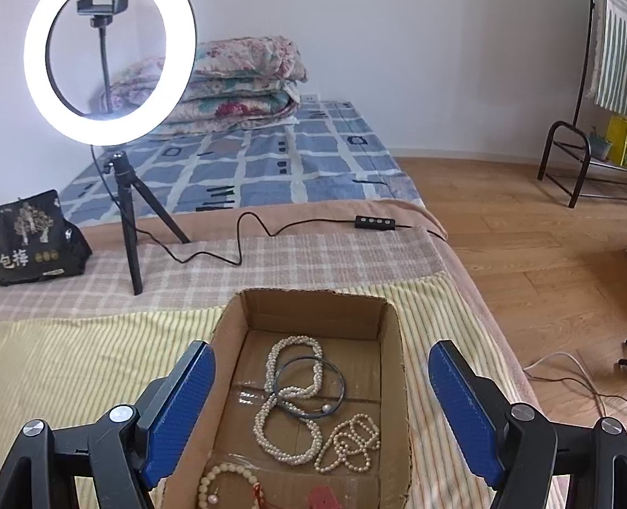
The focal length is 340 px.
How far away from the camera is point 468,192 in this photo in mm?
1399

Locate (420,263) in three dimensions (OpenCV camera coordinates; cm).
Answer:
(15.9, 1.3, 48.4)

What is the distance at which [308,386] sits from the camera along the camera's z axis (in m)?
0.322

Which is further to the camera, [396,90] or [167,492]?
[396,90]

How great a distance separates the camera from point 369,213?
0.606 metres

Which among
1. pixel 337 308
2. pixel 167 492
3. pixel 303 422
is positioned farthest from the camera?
pixel 337 308

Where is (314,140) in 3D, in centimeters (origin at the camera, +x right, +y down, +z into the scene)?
(0.2, -35.6, 101.2)

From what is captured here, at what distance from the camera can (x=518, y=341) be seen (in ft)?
2.434

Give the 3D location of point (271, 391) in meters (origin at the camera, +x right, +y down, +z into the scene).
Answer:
(-0.042, 0.134, 0.310)

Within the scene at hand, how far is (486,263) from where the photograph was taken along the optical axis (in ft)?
3.286

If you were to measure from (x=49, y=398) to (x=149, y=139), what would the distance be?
1020mm

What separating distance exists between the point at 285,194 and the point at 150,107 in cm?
38.2

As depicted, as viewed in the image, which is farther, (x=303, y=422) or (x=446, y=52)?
(x=446, y=52)

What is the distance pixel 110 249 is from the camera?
0.532 metres

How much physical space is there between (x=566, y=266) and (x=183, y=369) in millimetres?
1294

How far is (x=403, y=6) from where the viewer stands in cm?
123.9

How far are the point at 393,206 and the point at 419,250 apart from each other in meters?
0.155

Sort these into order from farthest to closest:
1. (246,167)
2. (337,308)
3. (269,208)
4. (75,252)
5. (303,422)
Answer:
(246,167), (269,208), (75,252), (337,308), (303,422)

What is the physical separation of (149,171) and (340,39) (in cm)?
109.8

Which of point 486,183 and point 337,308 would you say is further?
point 486,183

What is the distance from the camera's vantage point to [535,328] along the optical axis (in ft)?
2.528

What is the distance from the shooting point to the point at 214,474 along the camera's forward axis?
242 mm

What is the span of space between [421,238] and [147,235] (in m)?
0.477
